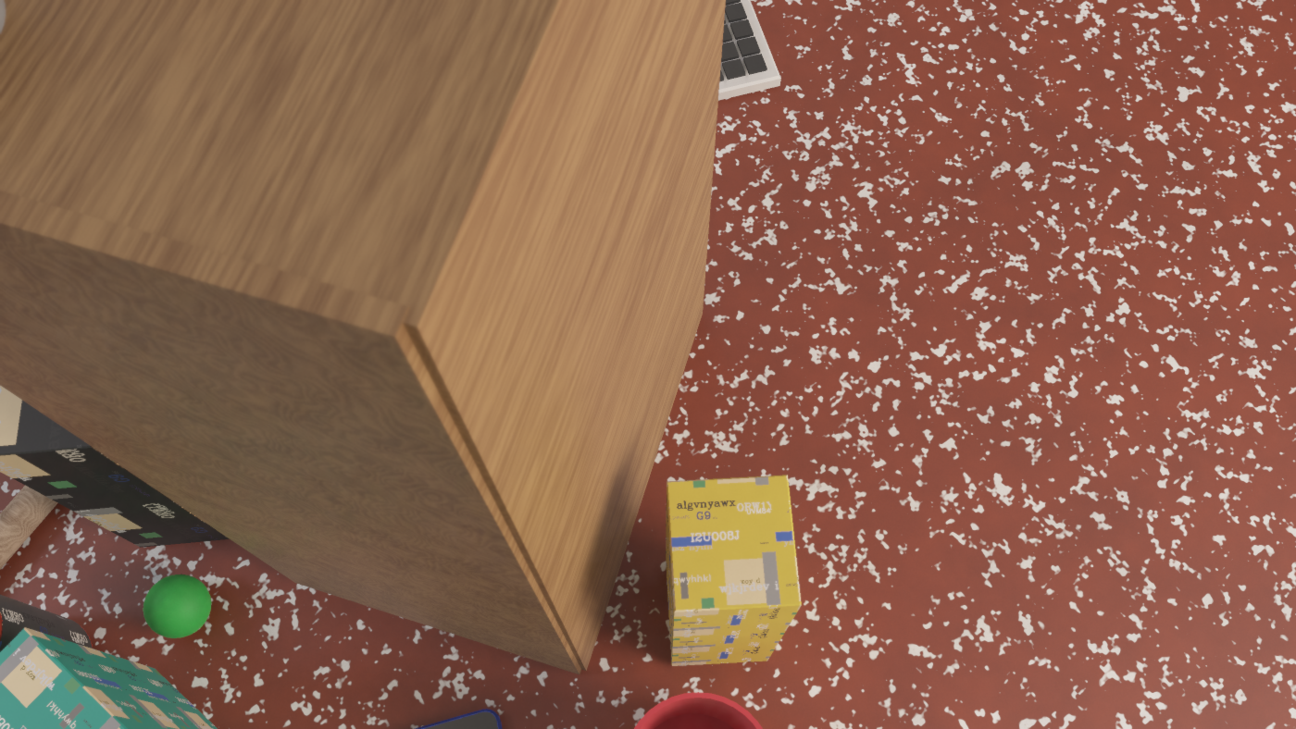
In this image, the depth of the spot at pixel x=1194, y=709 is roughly 73.7 centimeters.
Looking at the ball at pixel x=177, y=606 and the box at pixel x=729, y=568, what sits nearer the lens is the box.
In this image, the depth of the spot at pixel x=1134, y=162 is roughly 90.5 centimeters.
